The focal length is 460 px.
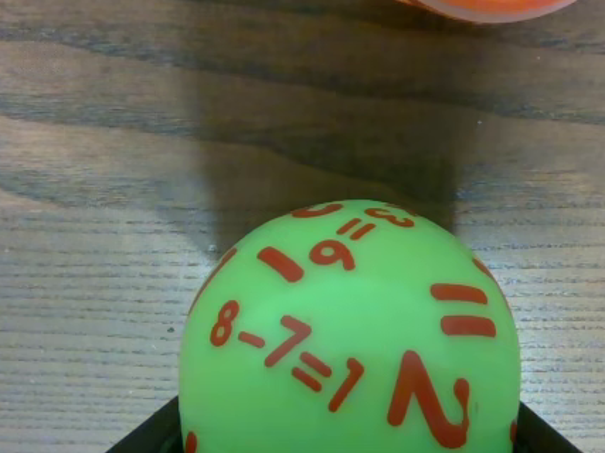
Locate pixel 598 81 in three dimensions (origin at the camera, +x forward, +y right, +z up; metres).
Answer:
(0.096, 0.065, 0.032)

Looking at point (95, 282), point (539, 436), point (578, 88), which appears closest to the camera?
point (539, 436)

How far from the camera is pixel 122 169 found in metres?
0.113

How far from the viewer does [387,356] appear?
0.064 meters

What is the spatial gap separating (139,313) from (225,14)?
79mm

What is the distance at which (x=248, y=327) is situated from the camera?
6.9 centimetres

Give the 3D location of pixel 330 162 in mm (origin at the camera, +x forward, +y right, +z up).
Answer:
(108, 7, 15)

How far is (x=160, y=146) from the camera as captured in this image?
110mm

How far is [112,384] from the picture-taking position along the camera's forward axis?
137 mm

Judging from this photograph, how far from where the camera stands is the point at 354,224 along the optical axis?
0.257ft

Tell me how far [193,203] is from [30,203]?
40mm

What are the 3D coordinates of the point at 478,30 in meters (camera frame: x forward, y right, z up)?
(0.095, 0.037, 0.041)

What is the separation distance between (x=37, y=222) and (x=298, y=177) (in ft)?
0.218

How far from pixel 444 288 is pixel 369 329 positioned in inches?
0.55

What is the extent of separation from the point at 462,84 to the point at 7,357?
142 mm

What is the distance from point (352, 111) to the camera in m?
0.103

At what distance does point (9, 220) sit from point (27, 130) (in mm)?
24

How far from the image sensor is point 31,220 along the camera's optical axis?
0.392 feet

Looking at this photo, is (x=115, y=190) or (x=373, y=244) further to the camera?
(x=115, y=190)

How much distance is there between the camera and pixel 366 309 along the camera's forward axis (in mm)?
66

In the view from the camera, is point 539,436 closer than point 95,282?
Yes

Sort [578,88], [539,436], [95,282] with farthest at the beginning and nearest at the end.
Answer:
1. [95,282]
2. [578,88]
3. [539,436]

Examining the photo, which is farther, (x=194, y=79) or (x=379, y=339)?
(x=194, y=79)
